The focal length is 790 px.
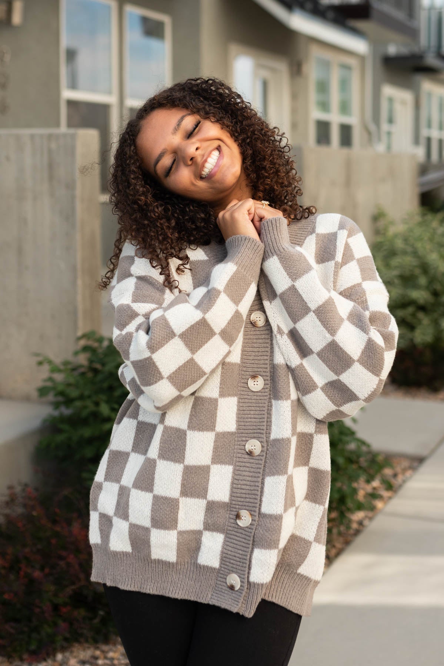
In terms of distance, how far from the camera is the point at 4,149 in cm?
413

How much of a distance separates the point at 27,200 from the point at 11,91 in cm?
383

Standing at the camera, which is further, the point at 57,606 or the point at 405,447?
the point at 405,447

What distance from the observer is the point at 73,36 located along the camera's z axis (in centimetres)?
780

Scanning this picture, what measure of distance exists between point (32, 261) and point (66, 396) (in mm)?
917

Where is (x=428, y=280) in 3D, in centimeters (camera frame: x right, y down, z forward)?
(175, -45, 666)

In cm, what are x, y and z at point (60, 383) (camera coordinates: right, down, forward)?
(-74, 23, 362)

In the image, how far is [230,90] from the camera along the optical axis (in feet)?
6.26

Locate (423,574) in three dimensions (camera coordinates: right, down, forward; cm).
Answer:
(87, 104, 339)

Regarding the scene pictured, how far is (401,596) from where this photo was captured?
10.5 ft

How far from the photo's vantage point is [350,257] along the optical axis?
68.6 inches

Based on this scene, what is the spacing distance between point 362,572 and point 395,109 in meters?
15.0

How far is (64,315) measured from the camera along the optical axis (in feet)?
13.4

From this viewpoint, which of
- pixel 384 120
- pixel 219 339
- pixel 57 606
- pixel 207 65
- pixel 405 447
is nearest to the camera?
pixel 219 339

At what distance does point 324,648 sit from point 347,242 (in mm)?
1761

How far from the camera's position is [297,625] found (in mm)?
1693

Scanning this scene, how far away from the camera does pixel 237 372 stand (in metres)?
1.66

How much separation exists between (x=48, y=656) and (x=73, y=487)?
2.57 feet

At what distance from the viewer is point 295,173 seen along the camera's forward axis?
199 centimetres

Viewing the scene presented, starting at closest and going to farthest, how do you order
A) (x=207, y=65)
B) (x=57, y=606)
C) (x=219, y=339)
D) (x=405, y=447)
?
(x=219, y=339)
(x=57, y=606)
(x=405, y=447)
(x=207, y=65)

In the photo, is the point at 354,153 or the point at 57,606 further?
the point at 354,153

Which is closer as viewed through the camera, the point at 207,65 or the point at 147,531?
the point at 147,531

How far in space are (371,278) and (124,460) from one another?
676 millimetres
